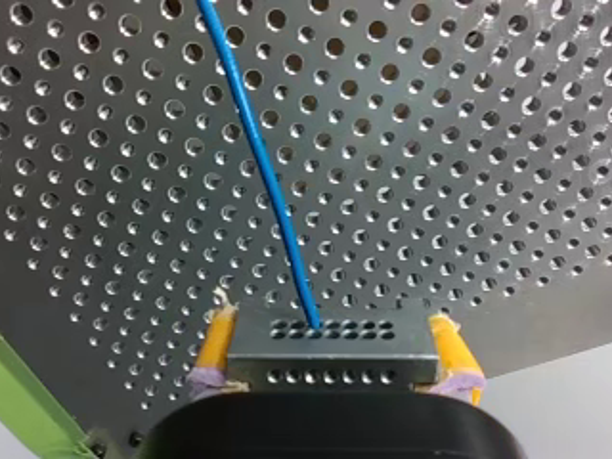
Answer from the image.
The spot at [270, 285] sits 33.0 cm from the camera.
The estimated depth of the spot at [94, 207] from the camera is 30.1 cm.
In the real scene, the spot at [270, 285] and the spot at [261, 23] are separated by 14.3 cm, point to point.
